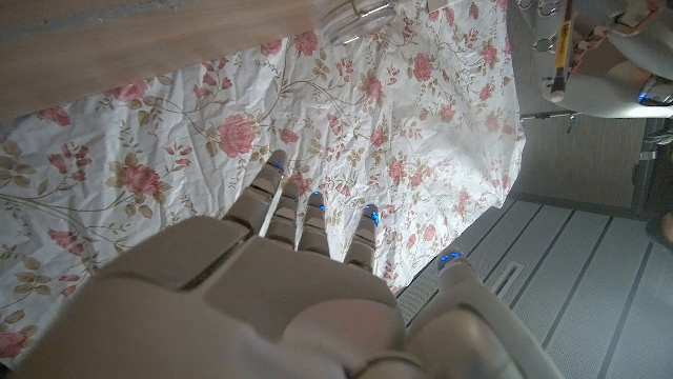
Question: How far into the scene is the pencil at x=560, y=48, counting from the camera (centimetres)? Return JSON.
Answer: {"estimate_cm": 22.5}

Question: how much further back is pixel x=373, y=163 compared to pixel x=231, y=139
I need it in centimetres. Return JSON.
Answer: {"estimate_cm": 19.2}

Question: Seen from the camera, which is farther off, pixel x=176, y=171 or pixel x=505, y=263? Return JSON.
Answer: {"estimate": "pixel x=505, y=263"}

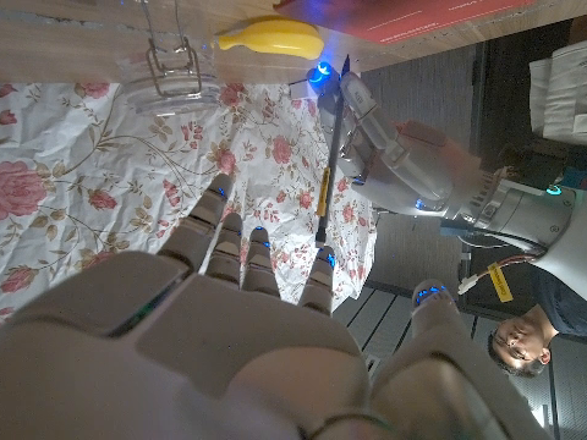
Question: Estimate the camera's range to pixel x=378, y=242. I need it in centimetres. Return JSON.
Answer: {"estimate_cm": 231.2}

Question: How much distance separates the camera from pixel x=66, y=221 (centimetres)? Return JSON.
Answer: {"estimate_cm": 47.7}

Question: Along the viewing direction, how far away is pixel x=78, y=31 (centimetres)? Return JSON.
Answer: {"estimate_cm": 28.3}

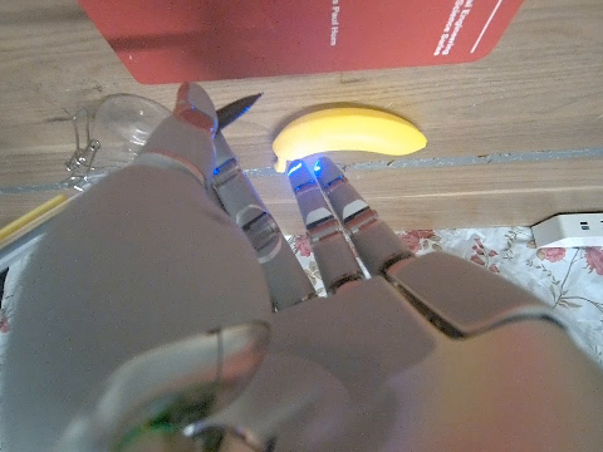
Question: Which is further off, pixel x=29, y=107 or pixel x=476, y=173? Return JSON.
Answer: {"estimate": "pixel x=476, y=173"}

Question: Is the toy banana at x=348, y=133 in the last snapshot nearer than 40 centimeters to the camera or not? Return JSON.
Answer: {"estimate": true}

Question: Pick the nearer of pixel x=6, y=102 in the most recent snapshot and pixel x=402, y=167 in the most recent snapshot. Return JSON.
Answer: {"estimate": "pixel x=6, y=102 in the most recent snapshot"}

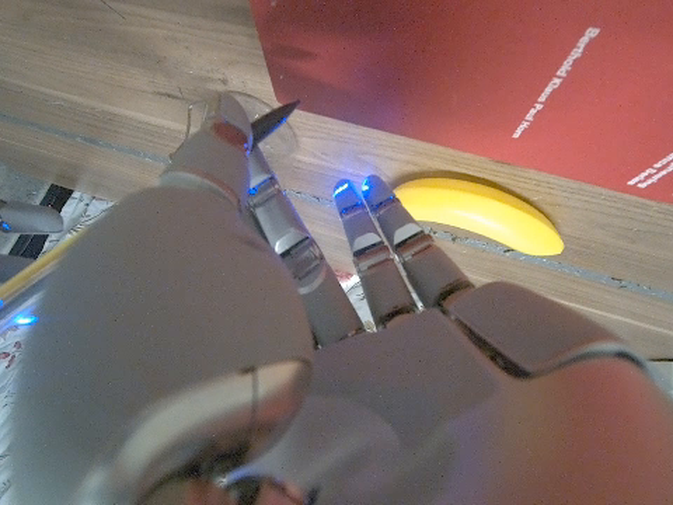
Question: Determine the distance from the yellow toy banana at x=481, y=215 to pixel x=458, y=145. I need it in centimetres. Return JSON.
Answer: {"estimate_cm": 9.2}

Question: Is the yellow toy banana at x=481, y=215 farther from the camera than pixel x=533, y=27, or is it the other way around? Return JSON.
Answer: {"estimate": "yellow toy banana at x=481, y=215"}

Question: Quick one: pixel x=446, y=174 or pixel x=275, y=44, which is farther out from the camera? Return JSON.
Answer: {"estimate": "pixel x=446, y=174"}

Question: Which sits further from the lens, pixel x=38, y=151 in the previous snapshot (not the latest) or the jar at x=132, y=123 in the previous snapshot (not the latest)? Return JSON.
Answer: {"estimate": "pixel x=38, y=151 in the previous snapshot (not the latest)"}

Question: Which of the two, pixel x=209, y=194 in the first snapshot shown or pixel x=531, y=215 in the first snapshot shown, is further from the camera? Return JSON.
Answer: {"estimate": "pixel x=531, y=215 in the first snapshot shown"}

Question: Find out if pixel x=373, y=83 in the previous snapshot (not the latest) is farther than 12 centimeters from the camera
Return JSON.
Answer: {"estimate": true}

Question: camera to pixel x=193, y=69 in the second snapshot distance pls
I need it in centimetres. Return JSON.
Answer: {"estimate_cm": 21.1}

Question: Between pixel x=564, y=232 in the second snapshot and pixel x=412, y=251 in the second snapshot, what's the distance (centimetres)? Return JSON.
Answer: {"estimate_cm": 207.1}

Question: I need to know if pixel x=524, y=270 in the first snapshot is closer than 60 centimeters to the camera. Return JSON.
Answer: {"estimate": false}

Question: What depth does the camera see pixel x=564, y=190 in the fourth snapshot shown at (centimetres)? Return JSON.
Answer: {"estimate_cm": 23.5}

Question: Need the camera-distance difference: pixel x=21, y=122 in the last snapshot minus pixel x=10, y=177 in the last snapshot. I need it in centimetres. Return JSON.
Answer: {"estimate_cm": -24.2}

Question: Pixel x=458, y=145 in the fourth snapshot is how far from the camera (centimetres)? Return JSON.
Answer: {"estimate_cm": 17.8}

